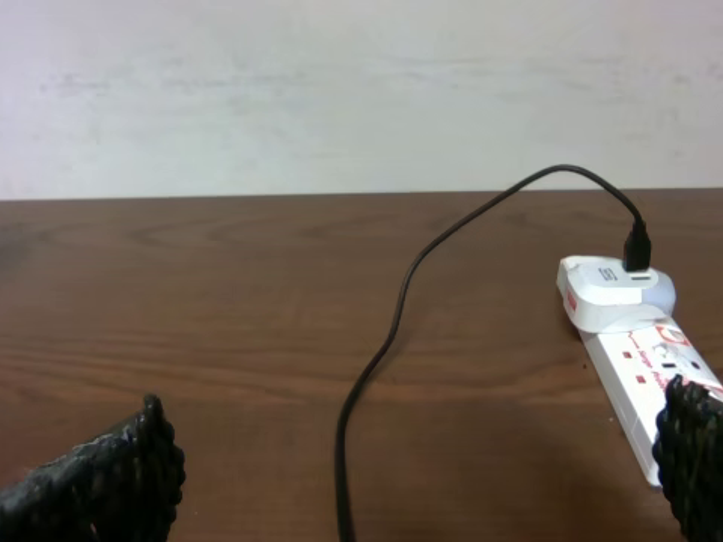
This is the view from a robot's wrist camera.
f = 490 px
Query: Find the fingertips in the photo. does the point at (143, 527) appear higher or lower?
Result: lower
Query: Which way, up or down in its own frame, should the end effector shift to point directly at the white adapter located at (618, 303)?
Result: down
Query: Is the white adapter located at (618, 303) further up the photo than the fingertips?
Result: yes
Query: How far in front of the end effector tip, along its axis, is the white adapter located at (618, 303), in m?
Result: 0.21
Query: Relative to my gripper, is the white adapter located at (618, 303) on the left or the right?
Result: right
